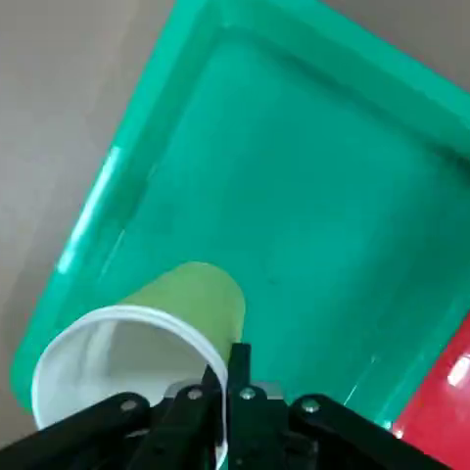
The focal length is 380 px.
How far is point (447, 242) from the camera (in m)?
0.27
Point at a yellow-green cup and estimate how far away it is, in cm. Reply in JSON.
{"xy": [148, 343], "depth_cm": 17.5}
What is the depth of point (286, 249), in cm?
27.5
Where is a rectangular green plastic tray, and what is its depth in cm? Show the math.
Pixel: (289, 154)
Opposite edges: (101, 171), (453, 331)
Span in the image = √((453 - 101)² + (331 - 171)²) = 387 px
True span ≈ 25.3 cm
Depth = focal length × true span / span in the image = 380 × 25.3 / 387 = 24.8 cm
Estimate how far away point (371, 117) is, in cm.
25.9
